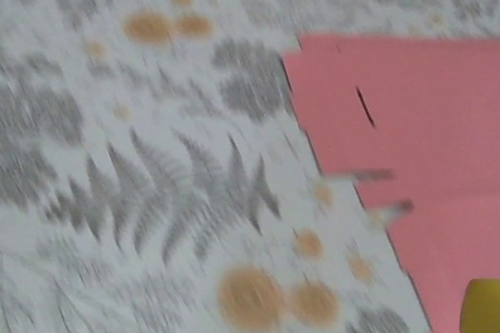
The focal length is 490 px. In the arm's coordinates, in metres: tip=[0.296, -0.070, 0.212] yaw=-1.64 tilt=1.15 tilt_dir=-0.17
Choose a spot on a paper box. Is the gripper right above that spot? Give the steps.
Paper box: at (476, 167)
Going straight down, the gripper lands: below the picture
Error right in the picture ≈ 0.264 m
Error up in the picture ≈ 0.194 m
Picture right, in the arm's axes = (cos(yaw), sin(yaw)) = (cos(-1.64), sin(-1.64)) = (-0.069, -0.998)
Picture up, in the arm's axes = (-sin(yaw), cos(yaw)) = (0.998, -0.069)
Move = error right · picture right + error up · picture up = 0.264 · (-0.069, -0.998) + 0.194 · (0.998, -0.069) = (0.175, -0.277) m
Target = tip + move = (0.296, -0.070) + (0.175, -0.277) = (0.471, -0.347) m
Length of the move = √(0.175² + (-0.277)²) = 0.328 m
Lined up (within 0.02 m)? 0.328 ≥ 0.02, so no
